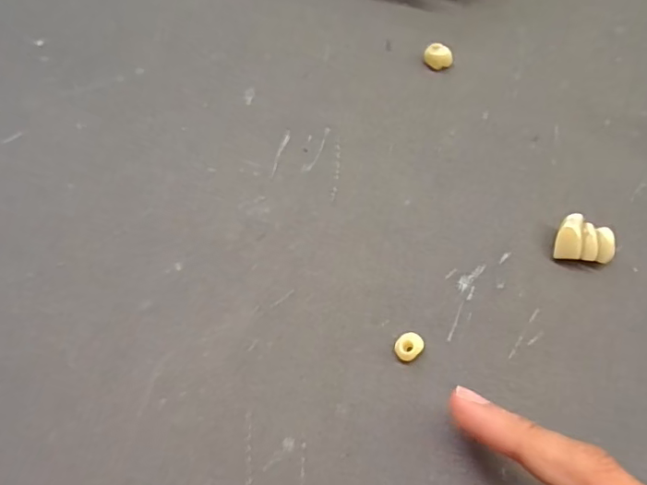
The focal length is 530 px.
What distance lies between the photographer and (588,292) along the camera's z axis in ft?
0.552

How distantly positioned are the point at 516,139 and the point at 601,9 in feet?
0.251

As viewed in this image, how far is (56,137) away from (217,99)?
0.200 ft

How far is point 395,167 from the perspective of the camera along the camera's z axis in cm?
19.2

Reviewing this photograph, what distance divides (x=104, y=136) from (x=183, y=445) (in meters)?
0.116

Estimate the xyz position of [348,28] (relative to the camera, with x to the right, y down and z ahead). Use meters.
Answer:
(0.011, -0.090, 0.222)

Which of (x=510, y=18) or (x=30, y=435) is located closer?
(x=30, y=435)

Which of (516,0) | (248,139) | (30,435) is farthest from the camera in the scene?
(516,0)

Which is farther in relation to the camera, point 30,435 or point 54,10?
point 54,10

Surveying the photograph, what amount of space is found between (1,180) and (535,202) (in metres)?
0.190

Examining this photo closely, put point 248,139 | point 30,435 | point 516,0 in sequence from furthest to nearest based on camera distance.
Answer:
point 516,0 > point 248,139 > point 30,435

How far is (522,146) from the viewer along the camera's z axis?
18.9 cm

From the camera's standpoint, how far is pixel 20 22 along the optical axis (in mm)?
225

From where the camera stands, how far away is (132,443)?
15.7 cm

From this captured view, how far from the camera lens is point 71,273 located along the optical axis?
0.587ft

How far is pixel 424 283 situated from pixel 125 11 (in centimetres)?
17.1

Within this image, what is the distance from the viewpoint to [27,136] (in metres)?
0.201

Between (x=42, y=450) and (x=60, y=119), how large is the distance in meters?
0.118

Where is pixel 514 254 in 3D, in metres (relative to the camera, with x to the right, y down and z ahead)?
(0.063, 0.004, 0.171)

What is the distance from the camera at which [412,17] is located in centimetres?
22.4

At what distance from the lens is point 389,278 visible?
17.5cm

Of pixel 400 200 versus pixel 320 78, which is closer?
pixel 400 200

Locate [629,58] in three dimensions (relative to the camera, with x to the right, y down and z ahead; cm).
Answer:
(12.2, -7.3, 20.7)
